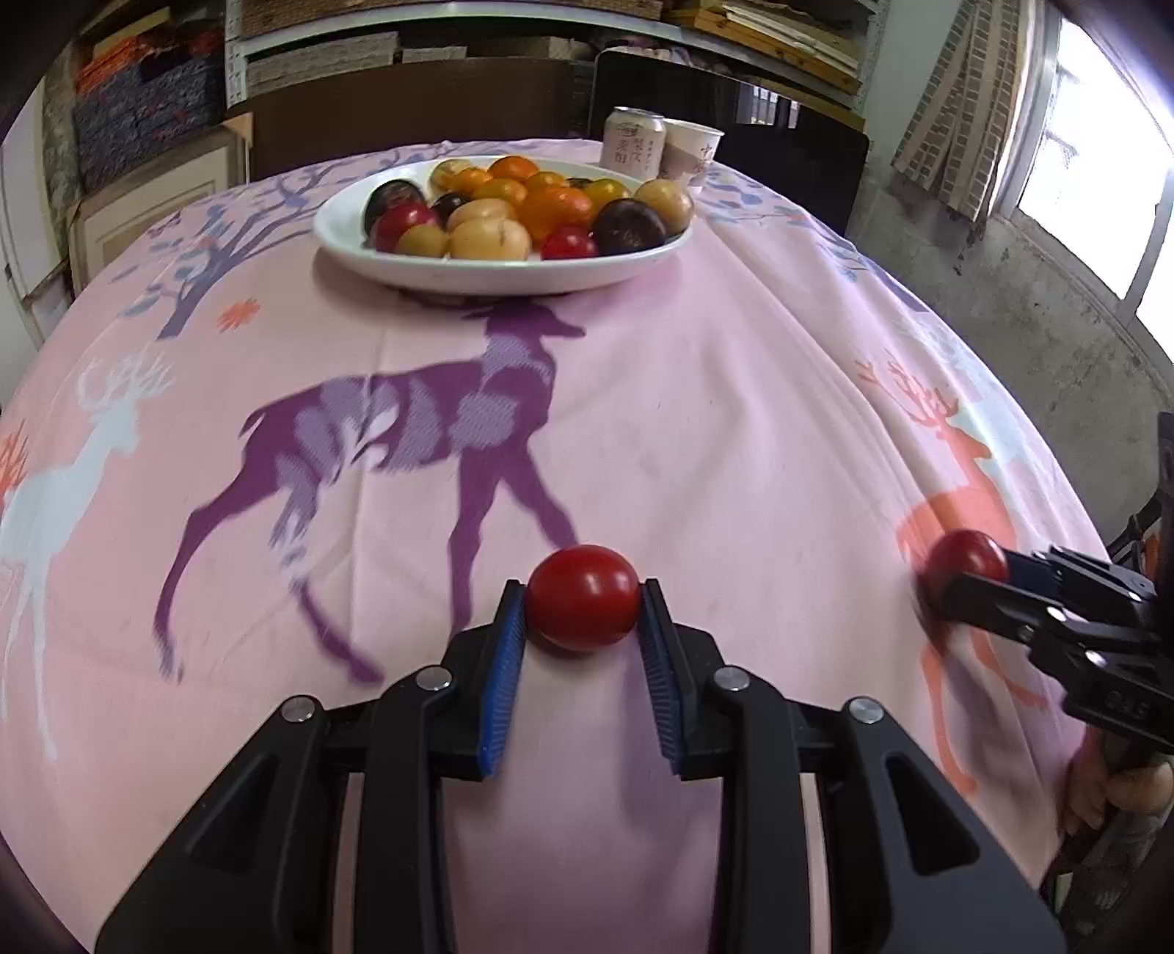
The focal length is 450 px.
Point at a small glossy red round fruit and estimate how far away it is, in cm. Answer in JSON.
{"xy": [584, 596], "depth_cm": 10.8}
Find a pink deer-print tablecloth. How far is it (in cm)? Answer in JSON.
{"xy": [698, 412], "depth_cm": 19.2}
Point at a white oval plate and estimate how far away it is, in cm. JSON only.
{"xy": [507, 274], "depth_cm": 18.6}
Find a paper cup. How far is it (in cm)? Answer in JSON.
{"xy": [690, 151], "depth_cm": 38.3}
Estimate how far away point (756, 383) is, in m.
0.213
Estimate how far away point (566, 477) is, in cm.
16.1
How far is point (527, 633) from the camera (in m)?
0.125
